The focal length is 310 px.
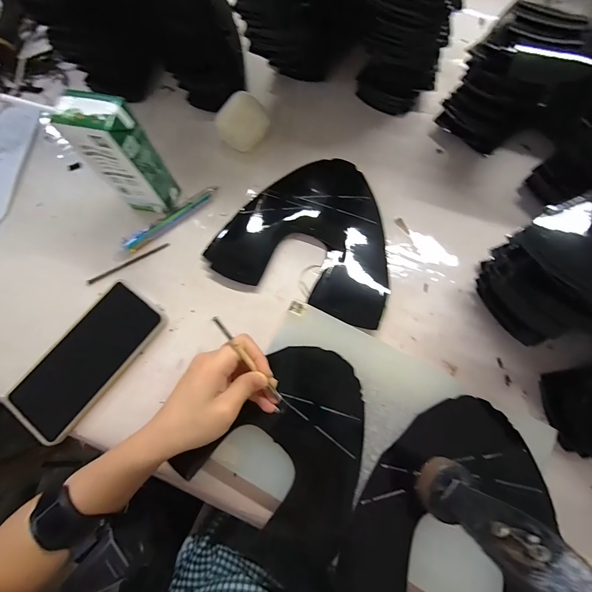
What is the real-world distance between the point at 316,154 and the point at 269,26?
0.455 feet

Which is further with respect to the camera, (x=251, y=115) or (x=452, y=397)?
(x=251, y=115)

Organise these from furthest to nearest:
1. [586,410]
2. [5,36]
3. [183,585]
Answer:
[5,36] > [183,585] > [586,410]

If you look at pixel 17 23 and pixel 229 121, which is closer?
pixel 229 121

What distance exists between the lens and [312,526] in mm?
376

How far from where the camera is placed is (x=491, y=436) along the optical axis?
27.7 cm

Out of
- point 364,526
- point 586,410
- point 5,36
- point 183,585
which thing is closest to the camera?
point 586,410

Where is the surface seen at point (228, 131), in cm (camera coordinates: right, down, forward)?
(-8.1, -19.7, 36.9)

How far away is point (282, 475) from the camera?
27.8 cm

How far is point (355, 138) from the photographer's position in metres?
0.404

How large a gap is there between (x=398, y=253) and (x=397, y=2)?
0.229 meters

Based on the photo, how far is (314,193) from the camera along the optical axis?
362 mm

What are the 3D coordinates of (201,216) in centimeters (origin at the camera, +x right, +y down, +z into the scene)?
(-11.3, -9.5, 36.7)

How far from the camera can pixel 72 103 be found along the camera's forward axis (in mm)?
258

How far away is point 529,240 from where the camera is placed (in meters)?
0.222

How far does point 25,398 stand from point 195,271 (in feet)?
0.683

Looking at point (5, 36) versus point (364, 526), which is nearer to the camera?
point (364, 526)

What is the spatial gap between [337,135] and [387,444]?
37.2cm

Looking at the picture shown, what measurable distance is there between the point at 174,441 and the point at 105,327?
173 mm

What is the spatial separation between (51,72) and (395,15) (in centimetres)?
46.7

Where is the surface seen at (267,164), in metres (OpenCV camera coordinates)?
(-0.036, -0.167, 0.390)

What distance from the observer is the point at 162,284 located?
0.352 metres

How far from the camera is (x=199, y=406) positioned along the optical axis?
0.751 ft
